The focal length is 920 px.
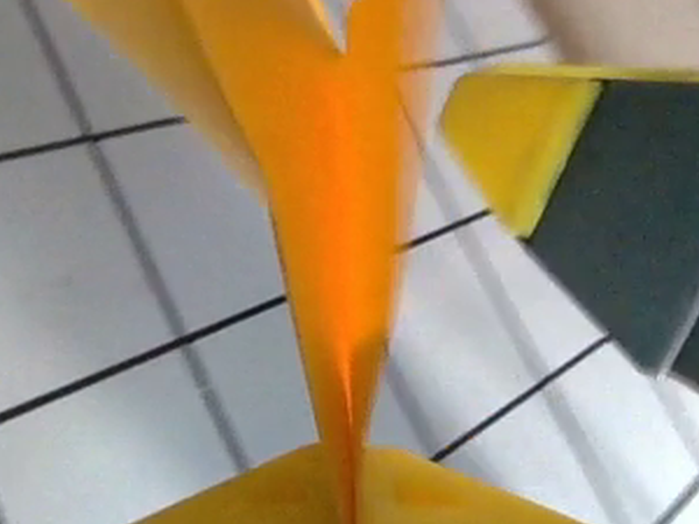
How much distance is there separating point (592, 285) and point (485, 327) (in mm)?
342

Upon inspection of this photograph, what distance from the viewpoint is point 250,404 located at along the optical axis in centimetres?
40.8

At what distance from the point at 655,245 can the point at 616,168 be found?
16 mm

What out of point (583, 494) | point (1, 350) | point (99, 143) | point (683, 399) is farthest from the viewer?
point (683, 399)

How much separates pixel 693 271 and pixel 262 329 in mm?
278

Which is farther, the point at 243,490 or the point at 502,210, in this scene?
the point at 502,210

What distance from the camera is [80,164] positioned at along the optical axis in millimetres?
400

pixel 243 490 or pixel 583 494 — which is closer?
pixel 243 490

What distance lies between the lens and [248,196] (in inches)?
17.76

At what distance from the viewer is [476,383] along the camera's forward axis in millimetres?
497

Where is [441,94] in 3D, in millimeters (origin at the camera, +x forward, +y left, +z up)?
(579, -58, 107)

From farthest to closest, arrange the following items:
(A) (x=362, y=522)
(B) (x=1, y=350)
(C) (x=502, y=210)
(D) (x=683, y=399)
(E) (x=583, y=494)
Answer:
(D) (x=683, y=399) > (E) (x=583, y=494) > (B) (x=1, y=350) > (C) (x=502, y=210) > (A) (x=362, y=522)

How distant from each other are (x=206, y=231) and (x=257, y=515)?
0.356m

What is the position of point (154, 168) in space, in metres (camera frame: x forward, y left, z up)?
(0.423, 0.090, 0.043)

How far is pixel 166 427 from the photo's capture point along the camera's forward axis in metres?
0.379

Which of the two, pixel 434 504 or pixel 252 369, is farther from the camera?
pixel 252 369

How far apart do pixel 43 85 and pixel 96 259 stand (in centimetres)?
8.5

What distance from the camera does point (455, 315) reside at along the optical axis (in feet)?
1.662

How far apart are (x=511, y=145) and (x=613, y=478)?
0.396m

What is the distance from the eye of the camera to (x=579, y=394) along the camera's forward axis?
0.542 meters

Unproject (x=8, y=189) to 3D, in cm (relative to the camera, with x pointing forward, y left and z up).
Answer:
(37.5, 14.1, 3.0)

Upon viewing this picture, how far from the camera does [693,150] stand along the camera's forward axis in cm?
16.6

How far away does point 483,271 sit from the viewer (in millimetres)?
535
